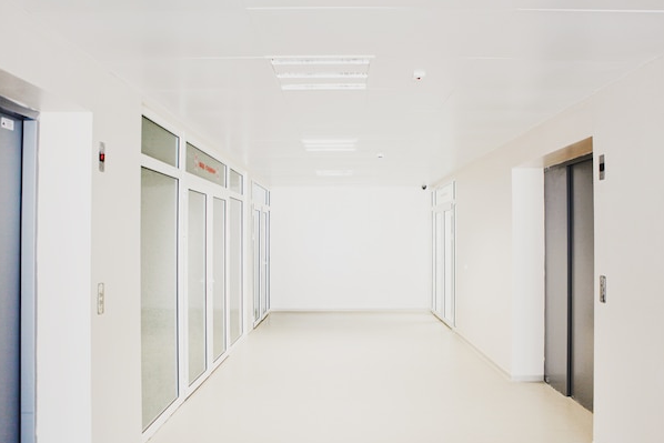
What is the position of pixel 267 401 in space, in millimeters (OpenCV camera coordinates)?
(-706, 1956, 5026)

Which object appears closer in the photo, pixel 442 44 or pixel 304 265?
pixel 442 44

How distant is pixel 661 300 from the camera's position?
2.96 meters

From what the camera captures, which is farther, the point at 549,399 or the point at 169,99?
the point at 549,399

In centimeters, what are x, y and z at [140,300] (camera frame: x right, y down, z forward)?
(-157, 65, 381)

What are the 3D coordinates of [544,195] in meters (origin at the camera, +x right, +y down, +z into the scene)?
(2.63, -0.32, 5.69)

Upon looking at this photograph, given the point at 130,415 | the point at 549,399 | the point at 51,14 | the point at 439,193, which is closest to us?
the point at 51,14

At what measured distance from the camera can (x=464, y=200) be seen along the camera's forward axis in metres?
7.96

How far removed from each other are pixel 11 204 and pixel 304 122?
2.80m

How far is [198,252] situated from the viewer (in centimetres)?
558

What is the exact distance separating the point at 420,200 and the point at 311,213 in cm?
272

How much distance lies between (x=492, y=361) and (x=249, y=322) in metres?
4.39

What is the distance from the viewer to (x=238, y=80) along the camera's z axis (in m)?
3.49

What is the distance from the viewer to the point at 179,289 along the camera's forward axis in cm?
487

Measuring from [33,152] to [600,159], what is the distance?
4096 mm

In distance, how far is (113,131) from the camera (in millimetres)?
3258

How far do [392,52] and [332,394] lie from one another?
384 centimetres

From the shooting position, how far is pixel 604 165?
3.63 metres

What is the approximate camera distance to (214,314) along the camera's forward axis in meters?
6.29

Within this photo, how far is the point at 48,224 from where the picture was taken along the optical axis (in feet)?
9.59

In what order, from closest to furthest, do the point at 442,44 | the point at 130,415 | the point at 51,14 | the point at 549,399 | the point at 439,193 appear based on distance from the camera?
1. the point at 51,14
2. the point at 442,44
3. the point at 130,415
4. the point at 549,399
5. the point at 439,193

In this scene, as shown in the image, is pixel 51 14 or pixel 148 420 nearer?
pixel 51 14

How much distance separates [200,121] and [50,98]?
2153 mm
